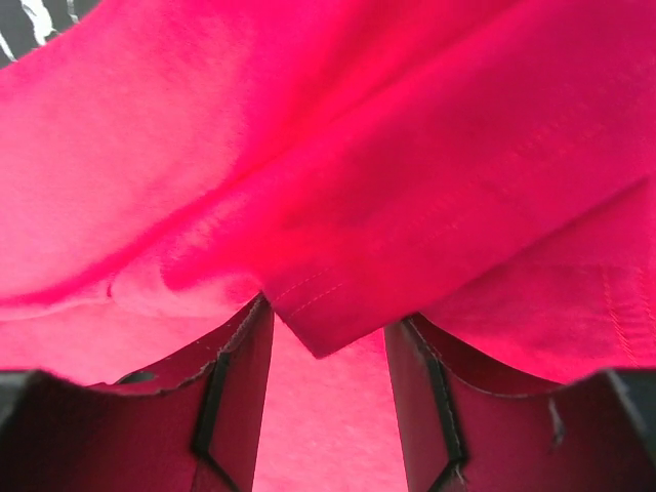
camera depth of point (10, 293)	26 centimetres
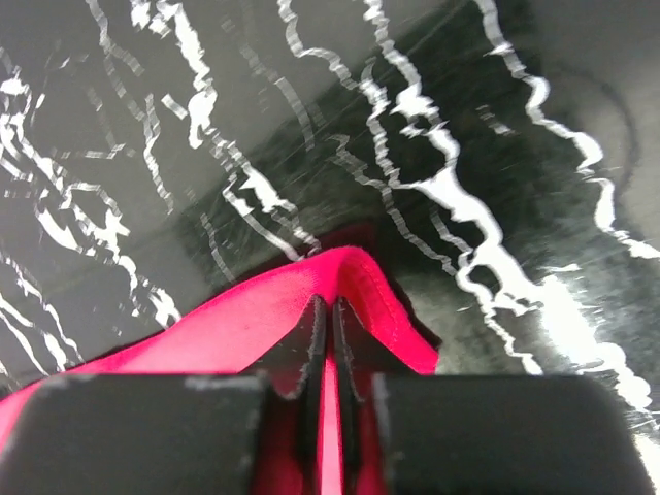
camera depth of point (239, 328)	18 centimetres
